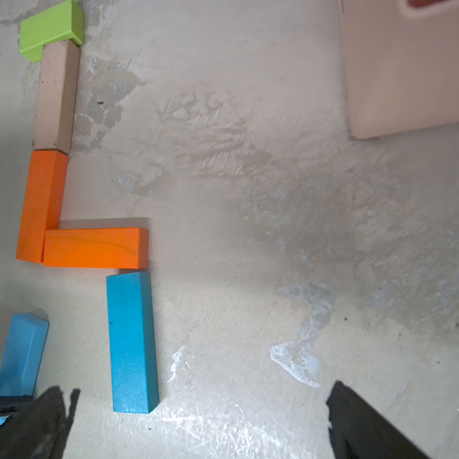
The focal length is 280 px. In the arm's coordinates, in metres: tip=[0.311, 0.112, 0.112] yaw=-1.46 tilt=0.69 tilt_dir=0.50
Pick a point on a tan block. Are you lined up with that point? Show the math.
Tan block: pixel (60, 53)
Spot straight below the gripper: (243, 358)
Error right in the picture ≈ -0.151 m
Error up in the picture ≈ 0.235 m
Picture right, in the arm's axes = (cos(yaw), sin(yaw)) = (cos(-1.46), sin(-1.46)) = (0.111, -0.994)
Picture up, in the arm's axes = (-sin(yaw), cos(yaw)) = (0.994, 0.111)
Move = error right × picture right + error up × picture up = -0.151 × (0.111, -0.994) + 0.235 × (0.994, 0.111) = (0.217, 0.176) m
New position = tip + move = (0.311, 0.112) + (0.217, 0.176) = (0.528, 0.288) m
Distance to move = √(0.217² + 0.176²) = 0.279 m
Lined up (within 0.02 m)? 0.279 ≥ 0.02, so no
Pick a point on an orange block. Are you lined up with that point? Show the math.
Orange block: pixel (49, 161)
Spot straight below the gripper: (243, 358)
Error right in the picture ≈ -0.158 m
Error up in the picture ≈ 0.143 m
Picture right, in the arm's axes = (cos(yaw), sin(yaw)) = (cos(-1.46), sin(-1.46)) = (0.111, -0.994)
Picture up, in the arm's axes = (-sin(yaw), cos(yaw)) = (0.994, 0.111)
Move = error right × picture right + error up × picture up = -0.158 × (0.111, -0.994) + 0.143 × (0.994, 0.111) = (0.125, 0.173) m
New position = tip + move = (0.311, 0.112) + (0.125, 0.173) = (0.436, 0.285) m
Distance to move = √(0.125² + 0.173²) = 0.213 m
Lined up (within 0.02 m)? 0.213 ≥ 0.02, so no
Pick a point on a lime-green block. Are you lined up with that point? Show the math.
Lime-green block: pixel (58, 23)
Spot straight below the gripper: (243, 358)
Error right in the picture ≈ -0.154 m
Error up in the picture ≈ 0.262 m
Picture right, in the arm's axes = (cos(yaw), sin(yaw)) = (cos(-1.46), sin(-1.46)) = (0.111, -0.994)
Picture up, in the arm's axes = (-sin(yaw), cos(yaw)) = (0.994, 0.111)
Move = error right × picture right + error up × picture up = -0.154 × (0.111, -0.994) + 0.262 × (0.994, 0.111) = (0.243, 0.182) m
New position = tip + move = (0.311, 0.112) + (0.243, 0.182) = (0.554, 0.294) m
Distance to move = √(0.243² + 0.182²) = 0.304 m
Lined up (within 0.02 m)? 0.304 ≥ 0.02, so no
